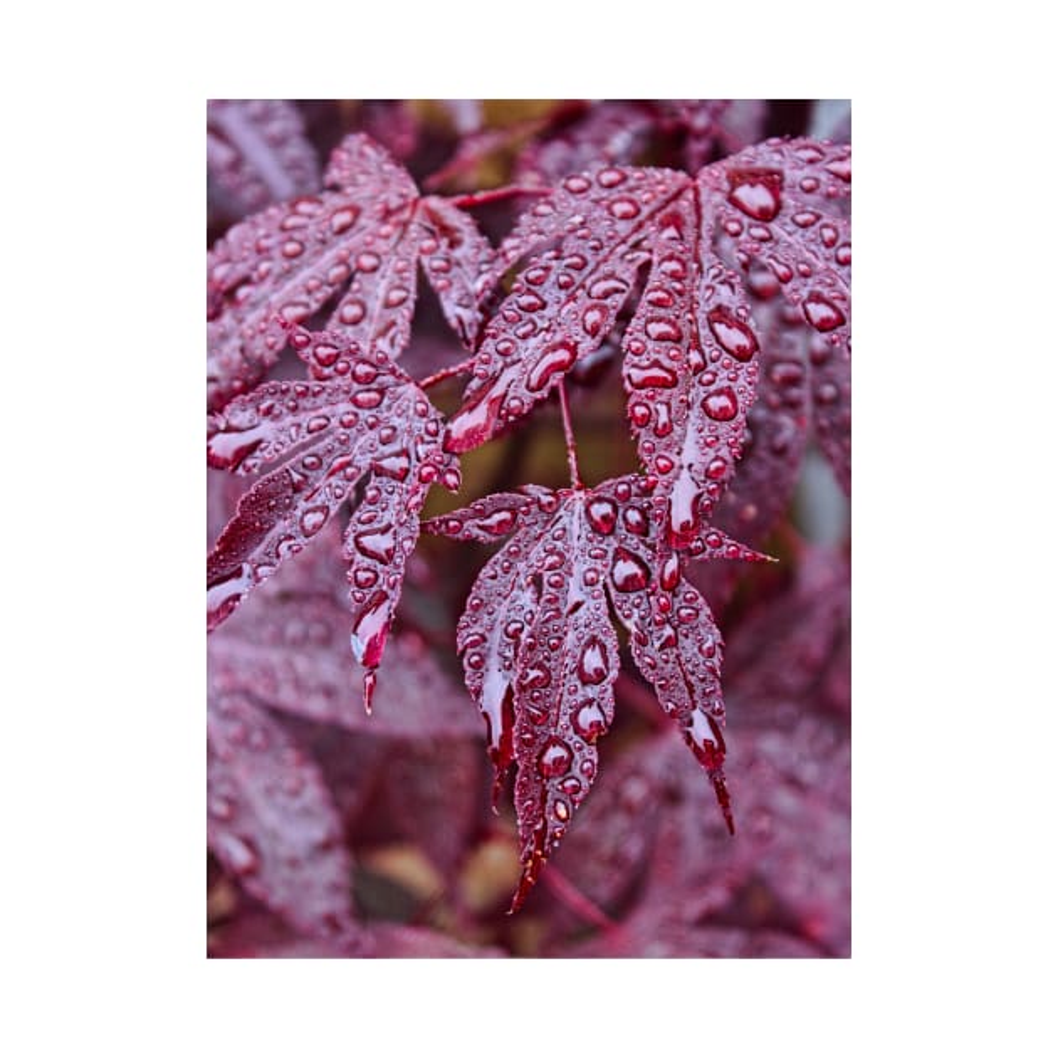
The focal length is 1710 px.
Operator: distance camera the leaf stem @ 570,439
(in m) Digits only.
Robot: 0.211
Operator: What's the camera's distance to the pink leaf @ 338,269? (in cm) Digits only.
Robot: 21.1
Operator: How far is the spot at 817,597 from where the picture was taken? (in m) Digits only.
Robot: 0.222
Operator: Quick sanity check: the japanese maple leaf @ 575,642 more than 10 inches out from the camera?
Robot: no
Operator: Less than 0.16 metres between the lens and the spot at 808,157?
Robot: no
